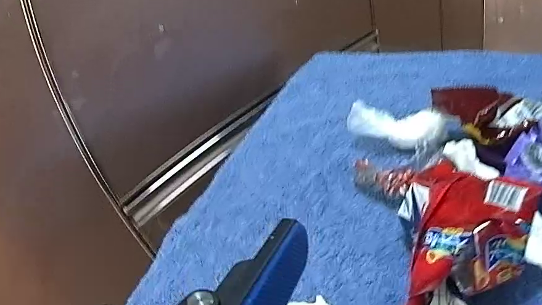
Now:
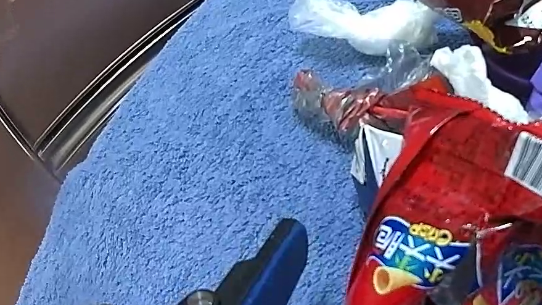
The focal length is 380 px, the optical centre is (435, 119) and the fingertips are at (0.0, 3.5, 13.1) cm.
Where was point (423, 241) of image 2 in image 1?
[449, 235]
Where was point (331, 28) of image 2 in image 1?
[375, 131]
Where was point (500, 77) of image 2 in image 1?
[487, 157]
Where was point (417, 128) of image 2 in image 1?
[437, 187]
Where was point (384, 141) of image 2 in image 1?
[423, 192]
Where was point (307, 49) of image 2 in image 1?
[359, 144]
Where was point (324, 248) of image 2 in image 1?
[379, 262]
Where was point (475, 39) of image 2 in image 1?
[469, 135]
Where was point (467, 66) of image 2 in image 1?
[463, 153]
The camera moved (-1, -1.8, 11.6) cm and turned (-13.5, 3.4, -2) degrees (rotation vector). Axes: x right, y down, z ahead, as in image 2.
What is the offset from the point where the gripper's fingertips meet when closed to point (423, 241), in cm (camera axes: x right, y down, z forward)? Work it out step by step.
In image 1: (449, 235)
Lens distortion: small
With the camera's turn undone = (449, 235) rotated by (13.5, -3.4, 2) degrees = (424, 142)
Disparity in y = 142 - 241 = -99 px
Pixels from centre = 142 - 119 = 23 px
Depth = (focal length * move down - pixels from centre * move ahead) / disparity = (380 * (-1.8) - 23 * 11.6) / (-99) = (-684 - 266.8) / (-99) = -950.8 / (-99) = 9.6 cm
Right of the camera = (x - centre x) * depth / focal length = (423 - 435) * 9.6 / 380 = -0.3 cm
Down from the camera = (y - centre y) * depth / focal length = (241 - 119) * 9.6 / 380 = 3.1 cm
Offset = (right, down, depth) - fingertips = (-0.3, 3.1, 9.6) - (0.0, 3.5, 13.1) = (-0.3, -0.4, -3.5) cm
If I closed now, would that point be between the fingertips? maybe
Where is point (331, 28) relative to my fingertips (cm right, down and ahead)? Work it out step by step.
In image 1: (375, 131)
Lens distortion: too large to triangulate
Estimated depth: about 22.5 cm
Right of the camera: about -6.5 cm
Down from the camera: about -5.6 cm
Offset = (right, down, depth) - fingertips = (-6.5, -5.6, 22.5) - (0.0, 3.5, 13.1) = (-6.5, -9.1, 9.4) cm
If I closed now, would that point be between the fingertips? no
